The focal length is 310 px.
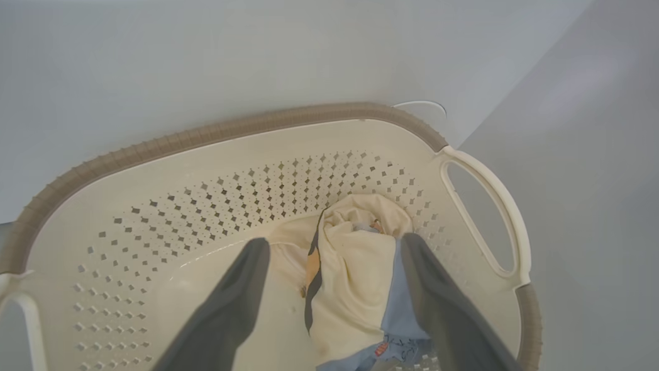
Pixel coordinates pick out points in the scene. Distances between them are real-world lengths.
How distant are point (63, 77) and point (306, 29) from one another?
0.13 metres

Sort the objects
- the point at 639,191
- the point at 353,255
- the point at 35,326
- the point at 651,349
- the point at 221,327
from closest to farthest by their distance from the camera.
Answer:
the point at 221,327
the point at 35,326
the point at 353,255
the point at 651,349
the point at 639,191

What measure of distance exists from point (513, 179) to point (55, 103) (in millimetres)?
471

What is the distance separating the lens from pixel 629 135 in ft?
1.61

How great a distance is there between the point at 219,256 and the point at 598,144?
58.0 centimetres

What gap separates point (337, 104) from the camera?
24.3cm

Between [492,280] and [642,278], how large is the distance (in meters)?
0.34

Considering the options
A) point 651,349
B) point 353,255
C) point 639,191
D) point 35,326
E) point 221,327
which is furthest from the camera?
point 639,191

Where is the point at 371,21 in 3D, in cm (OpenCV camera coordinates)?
(2.5, -9.6, 18.7)

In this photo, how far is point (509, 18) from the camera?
209mm

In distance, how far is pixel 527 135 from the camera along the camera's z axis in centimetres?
45.5

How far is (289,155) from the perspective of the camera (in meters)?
0.26

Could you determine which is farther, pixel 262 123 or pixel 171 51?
pixel 262 123

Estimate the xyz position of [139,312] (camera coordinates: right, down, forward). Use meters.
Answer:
(-0.159, 0.106, 0.254)

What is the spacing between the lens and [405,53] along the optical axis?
0.22 m

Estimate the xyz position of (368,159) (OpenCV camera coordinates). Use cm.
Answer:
(3.5, -2.3, 28.0)

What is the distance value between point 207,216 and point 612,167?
0.57 m

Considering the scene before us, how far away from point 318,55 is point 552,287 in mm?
370

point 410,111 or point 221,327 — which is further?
point 410,111

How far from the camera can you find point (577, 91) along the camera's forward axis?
1.708 ft

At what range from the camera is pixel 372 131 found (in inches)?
10.08

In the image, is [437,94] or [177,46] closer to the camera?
[177,46]

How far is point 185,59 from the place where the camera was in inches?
7.04
